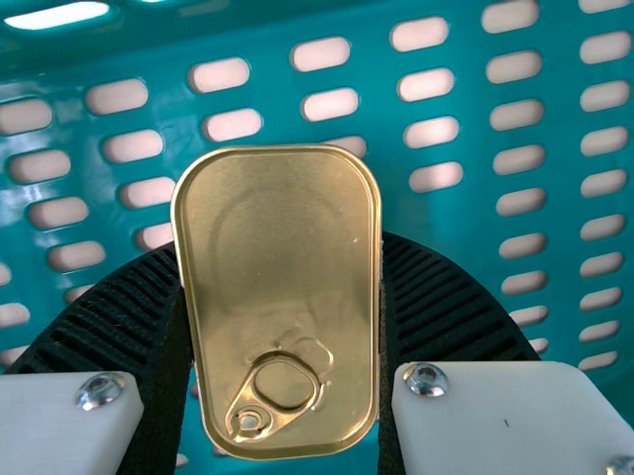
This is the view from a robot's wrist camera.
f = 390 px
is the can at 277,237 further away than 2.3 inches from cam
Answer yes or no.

yes

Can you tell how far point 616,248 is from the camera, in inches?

about 6.7 inches

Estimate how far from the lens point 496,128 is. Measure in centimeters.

about 14.9 centimeters

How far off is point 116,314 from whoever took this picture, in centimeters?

about 9.3 centimeters

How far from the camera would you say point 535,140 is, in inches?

about 6.0 inches

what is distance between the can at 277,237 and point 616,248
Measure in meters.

about 0.158 meters

